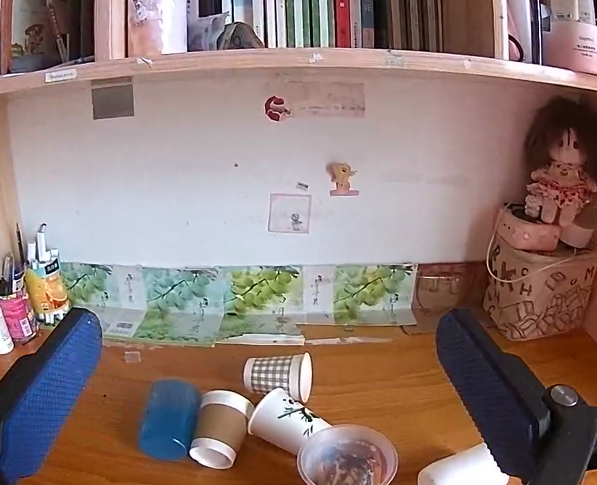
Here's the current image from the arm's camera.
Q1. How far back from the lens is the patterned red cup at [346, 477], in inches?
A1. Around 14.1 in.

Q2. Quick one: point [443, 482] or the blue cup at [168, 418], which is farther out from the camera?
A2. The blue cup at [168, 418].

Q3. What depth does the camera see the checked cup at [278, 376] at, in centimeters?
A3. Around 52.1 cm.

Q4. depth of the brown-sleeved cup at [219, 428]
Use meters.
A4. Around 0.422 m.

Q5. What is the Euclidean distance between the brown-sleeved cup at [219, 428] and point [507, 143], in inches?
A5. Around 25.9 in.

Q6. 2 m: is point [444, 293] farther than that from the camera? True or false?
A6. False.

